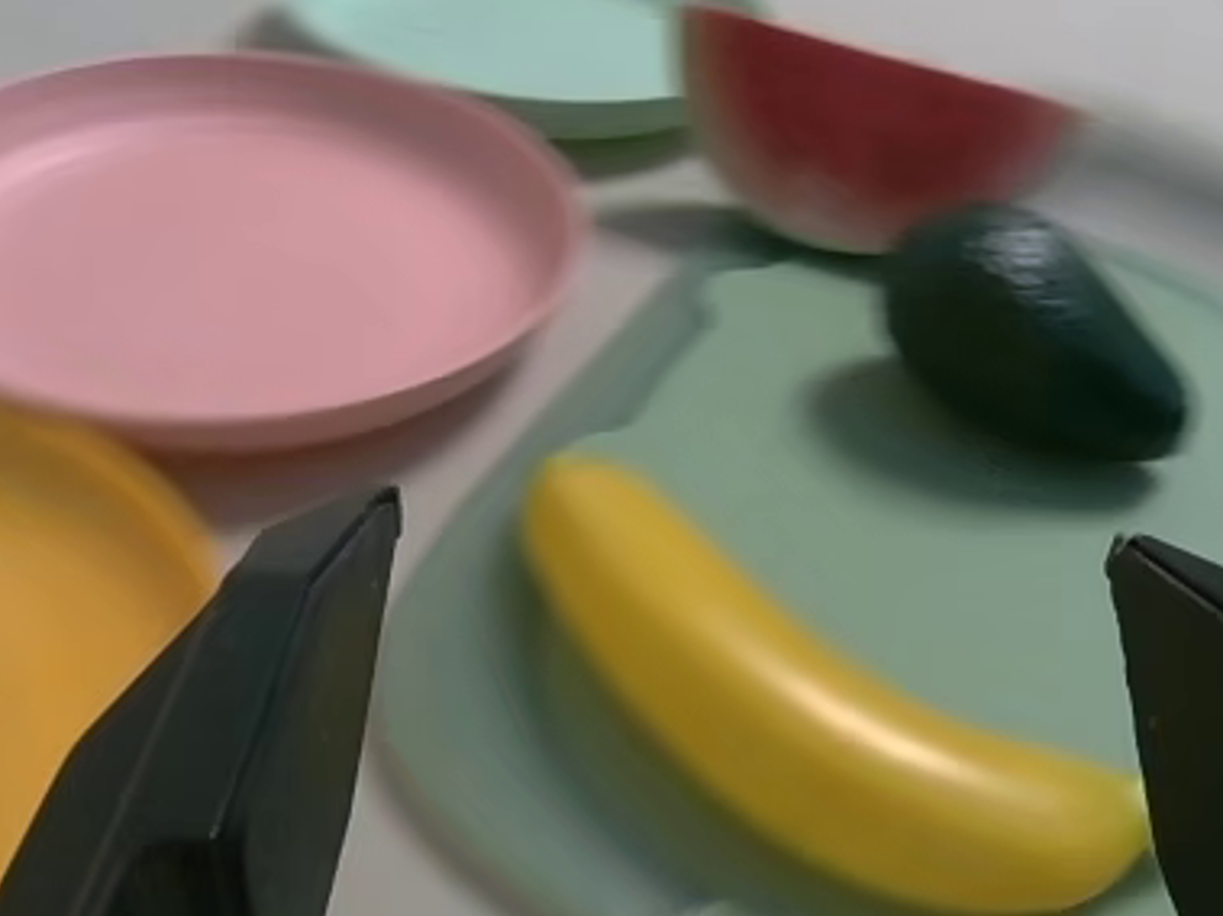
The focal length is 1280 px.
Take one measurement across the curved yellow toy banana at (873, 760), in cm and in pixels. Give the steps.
True size: about 12.8 cm
Edge pixels: (526, 548), (1093, 895)
Apparent size = sqrt((1093 - 526)^2 + (895 - 548)^2) = 665 px
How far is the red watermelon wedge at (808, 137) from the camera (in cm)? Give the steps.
True size: about 10.3 cm
Edge pixels: (690, 105), (1017, 195)
Apparent size = sqrt((1017 - 690)^2 + (195 - 105)^2) = 339 px
Distance from the camera = focal length * true size / apparent size = 1280 * 10.3 / 339 = 38.9 cm
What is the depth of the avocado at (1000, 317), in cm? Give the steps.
True size: about 8.2 cm
Edge pixels: (924, 223), (1118, 460)
Apparent size = sqrt((1118 - 924)^2 + (460 - 223)^2) = 306 px
Distance from the camera = focal length * true size / apparent size = 1280 * 8.2 / 306 = 34.3 cm
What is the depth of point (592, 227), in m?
0.418
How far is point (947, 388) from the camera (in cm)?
34.5
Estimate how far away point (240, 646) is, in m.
0.094
